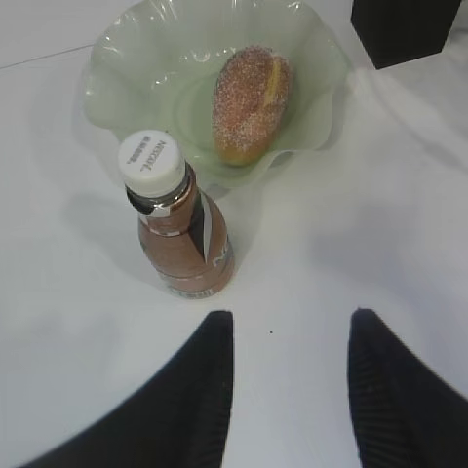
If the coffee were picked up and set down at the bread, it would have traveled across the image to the right.
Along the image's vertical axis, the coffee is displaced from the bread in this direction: down.
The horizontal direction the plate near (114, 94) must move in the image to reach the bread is right.
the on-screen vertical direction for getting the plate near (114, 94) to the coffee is down
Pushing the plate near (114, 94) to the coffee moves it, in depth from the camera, closer
